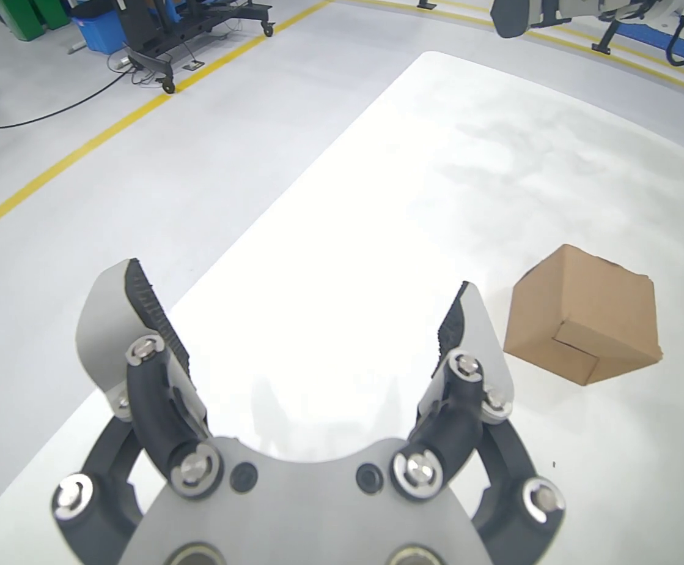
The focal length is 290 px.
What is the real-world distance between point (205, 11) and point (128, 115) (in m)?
1.05

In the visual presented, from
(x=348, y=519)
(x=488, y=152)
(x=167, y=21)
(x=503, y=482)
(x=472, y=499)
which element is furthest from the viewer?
(x=167, y=21)

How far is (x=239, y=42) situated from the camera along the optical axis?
1.98 metres

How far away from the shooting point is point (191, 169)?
127.5 centimetres

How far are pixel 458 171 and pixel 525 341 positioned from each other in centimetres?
26.3

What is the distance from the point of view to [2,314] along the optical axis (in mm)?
865

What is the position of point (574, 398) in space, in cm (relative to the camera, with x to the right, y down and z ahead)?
(21.7, 10.8, 28.7)

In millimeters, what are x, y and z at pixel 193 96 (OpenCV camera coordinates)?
(-880, -1110, 1591)

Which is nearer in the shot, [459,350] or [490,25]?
[459,350]

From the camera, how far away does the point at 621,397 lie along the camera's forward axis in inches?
11.51

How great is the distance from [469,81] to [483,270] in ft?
1.46

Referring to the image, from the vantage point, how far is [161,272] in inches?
39.34

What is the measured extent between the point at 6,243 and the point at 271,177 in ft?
3.81

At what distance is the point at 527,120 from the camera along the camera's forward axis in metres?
0.52

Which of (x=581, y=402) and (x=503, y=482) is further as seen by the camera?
(x=581, y=402)

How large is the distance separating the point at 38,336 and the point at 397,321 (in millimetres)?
1208

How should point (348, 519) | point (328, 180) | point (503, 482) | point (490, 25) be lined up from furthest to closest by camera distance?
1. point (490, 25)
2. point (328, 180)
3. point (503, 482)
4. point (348, 519)

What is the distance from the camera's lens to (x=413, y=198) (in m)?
0.40

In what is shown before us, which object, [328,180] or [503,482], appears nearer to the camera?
[503,482]

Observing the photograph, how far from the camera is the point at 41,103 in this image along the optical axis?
5.072 ft

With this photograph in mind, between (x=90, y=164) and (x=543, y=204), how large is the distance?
1.80 meters

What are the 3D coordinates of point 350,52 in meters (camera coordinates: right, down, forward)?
(0.067, -1.578, 1.927)

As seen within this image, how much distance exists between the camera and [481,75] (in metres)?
0.58
